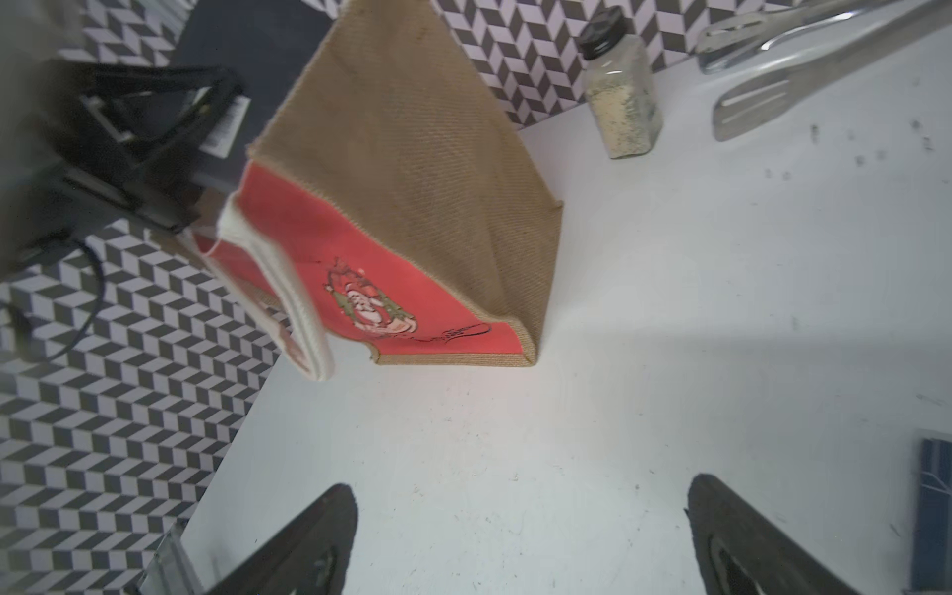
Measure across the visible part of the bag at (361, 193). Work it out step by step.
True size ≈ 24.4 cm
Endpoints: (291, 92), (479, 364)
Apparent size = sqrt((479 - 291)^2 + (364 - 92)^2) = 331 px
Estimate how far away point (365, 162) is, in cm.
18.5
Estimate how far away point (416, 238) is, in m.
0.208
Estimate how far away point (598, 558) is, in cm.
20.1
